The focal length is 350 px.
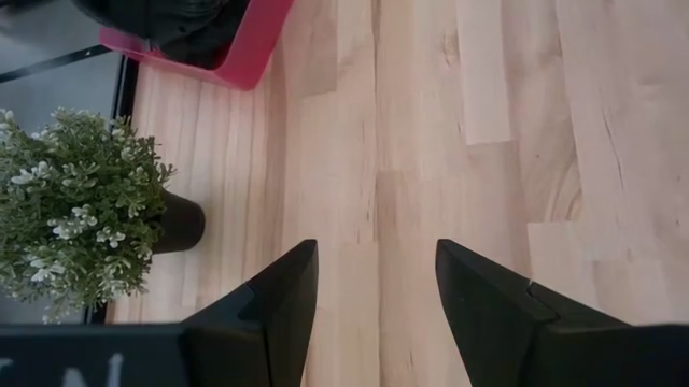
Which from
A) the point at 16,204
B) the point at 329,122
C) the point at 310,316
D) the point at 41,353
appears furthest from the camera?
the point at 329,122

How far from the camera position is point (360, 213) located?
1.217 ft

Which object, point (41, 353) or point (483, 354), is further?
point (483, 354)

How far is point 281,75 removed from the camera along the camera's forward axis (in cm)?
44.4

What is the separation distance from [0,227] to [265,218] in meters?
0.224

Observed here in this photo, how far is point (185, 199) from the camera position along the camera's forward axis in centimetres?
43.3

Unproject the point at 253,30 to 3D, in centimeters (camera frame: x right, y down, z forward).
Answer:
(-11.2, -19.8, 41.3)

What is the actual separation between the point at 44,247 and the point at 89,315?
250 millimetres

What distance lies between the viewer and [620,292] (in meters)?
0.280

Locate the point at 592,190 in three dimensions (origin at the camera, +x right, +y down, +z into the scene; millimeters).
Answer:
(213, -5, 300)

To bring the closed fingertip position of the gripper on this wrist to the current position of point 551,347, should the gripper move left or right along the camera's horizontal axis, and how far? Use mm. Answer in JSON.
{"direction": "right", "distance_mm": 23}

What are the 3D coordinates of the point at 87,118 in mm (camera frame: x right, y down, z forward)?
(-233, -70, 309)

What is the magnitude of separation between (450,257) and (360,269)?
0.274 meters

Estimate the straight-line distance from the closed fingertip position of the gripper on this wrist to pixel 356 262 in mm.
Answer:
258

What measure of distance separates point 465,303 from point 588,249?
0.894 ft

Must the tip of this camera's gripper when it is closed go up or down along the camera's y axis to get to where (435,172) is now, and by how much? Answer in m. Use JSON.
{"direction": "up", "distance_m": 0.044}

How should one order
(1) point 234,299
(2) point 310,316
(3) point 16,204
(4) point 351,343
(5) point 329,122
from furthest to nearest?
(5) point 329,122 → (4) point 351,343 → (3) point 16,204 → (2) point 310,316 → (1) point 234,299

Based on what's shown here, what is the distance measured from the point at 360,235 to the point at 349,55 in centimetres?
21.5

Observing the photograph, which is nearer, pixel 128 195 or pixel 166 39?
pixel 128 195

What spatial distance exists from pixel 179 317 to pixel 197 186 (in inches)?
6.55

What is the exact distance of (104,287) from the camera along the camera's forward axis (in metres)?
0.294

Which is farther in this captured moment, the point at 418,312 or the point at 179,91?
the point at 179,91

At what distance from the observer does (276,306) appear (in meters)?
0.065

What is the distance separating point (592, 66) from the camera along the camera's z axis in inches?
12.55

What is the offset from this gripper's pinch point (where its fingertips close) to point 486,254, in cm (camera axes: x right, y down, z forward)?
(11.8, 3.4, 21.1)

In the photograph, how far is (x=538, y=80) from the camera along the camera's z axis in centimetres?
33.3

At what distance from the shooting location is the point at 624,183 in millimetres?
293
